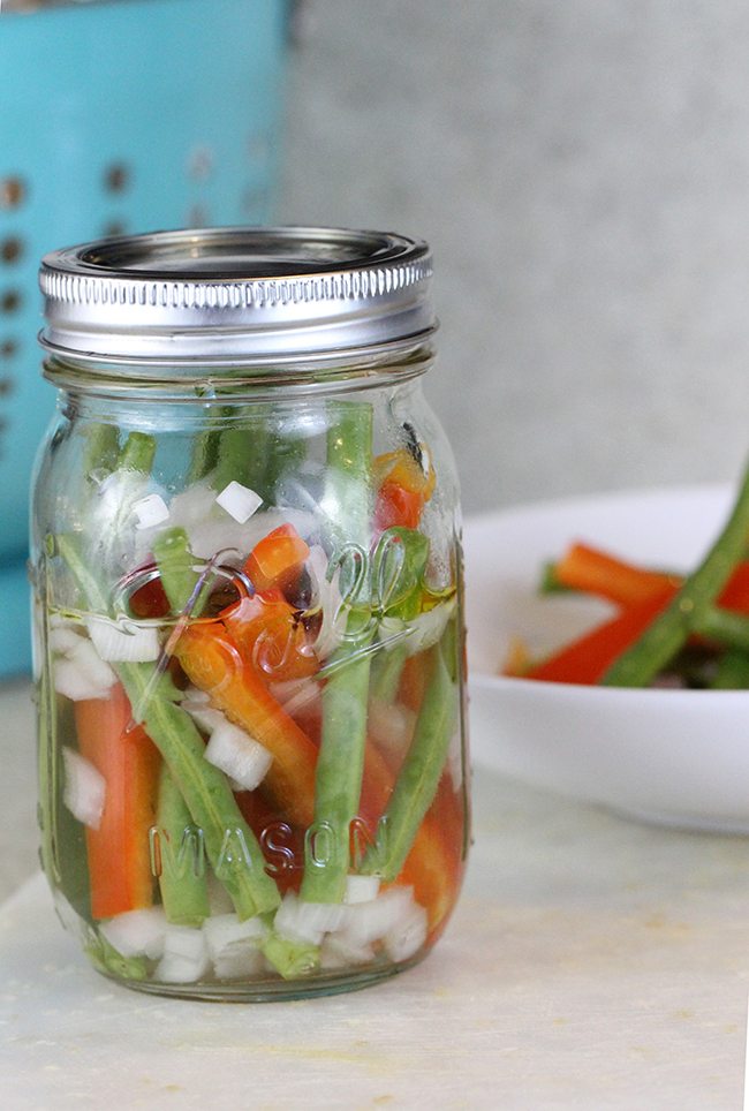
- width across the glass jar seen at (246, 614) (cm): 7.7
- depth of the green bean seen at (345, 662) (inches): 18.5
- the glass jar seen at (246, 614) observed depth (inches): 18.2
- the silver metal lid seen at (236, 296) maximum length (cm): 6.9
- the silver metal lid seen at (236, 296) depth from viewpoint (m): 0.451
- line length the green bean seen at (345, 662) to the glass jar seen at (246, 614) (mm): 21
